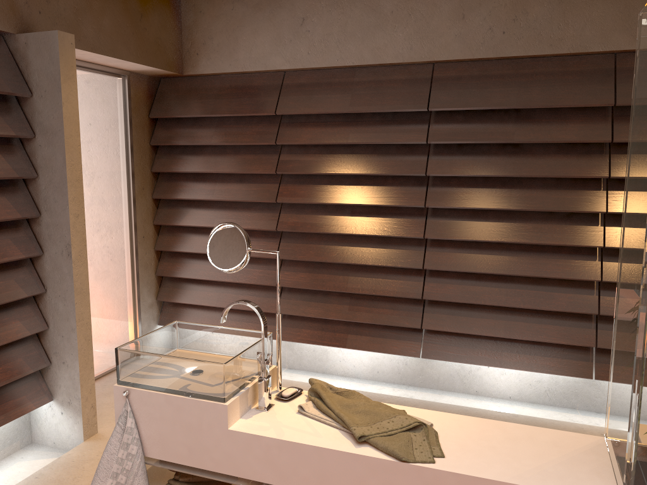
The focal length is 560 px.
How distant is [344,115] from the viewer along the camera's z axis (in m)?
3.55

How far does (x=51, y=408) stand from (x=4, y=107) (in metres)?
1.51

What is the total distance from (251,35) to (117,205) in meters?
1.44

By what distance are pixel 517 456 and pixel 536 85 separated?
2.24m

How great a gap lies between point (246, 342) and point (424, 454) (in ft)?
2.54

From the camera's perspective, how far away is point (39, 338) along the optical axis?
2.85 metres

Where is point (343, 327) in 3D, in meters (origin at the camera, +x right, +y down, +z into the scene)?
(0.13, 0.56, 3.72)

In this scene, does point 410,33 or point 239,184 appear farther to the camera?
point 239,184

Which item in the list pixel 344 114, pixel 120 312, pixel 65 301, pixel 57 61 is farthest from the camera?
pixel 120 312

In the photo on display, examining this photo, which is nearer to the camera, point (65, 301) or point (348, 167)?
point (65, 301)

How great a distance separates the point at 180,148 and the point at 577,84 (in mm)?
2588

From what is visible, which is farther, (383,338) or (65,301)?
(383,338)

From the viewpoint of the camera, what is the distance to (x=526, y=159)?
125 inches

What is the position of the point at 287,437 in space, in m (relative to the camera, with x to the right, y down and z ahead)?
(-0.11, 0.58, 1.66)

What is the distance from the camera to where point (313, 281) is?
12.2ft

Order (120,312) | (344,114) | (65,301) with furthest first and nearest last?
(120,312)
(344,114)
(65,301)

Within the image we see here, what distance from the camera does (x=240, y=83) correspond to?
3801 mm

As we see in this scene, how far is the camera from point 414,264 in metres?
3.44

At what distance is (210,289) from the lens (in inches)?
159

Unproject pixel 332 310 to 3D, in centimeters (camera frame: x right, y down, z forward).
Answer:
(6, 45, 369)

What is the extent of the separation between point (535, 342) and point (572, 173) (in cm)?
101

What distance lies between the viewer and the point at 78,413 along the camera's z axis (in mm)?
2828

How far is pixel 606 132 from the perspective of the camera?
299cm
